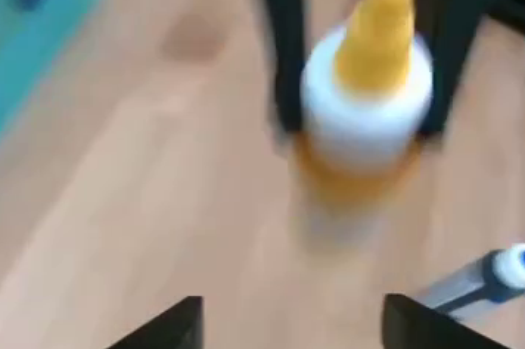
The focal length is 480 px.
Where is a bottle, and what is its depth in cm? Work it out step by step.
Pixel: (497, 277)
Edge pixels: (482, 256), (504, 301)
Size in pixels = √((504 − 482)² + (301 − 256)²) = 50 px
Real size ≈ 3.3 cm
Depth = focal length × real size / size in pixels = 480 × 3.3 / 50 = 31.7 cm
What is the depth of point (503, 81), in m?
0.559
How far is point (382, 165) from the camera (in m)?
0.111
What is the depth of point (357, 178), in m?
0.116
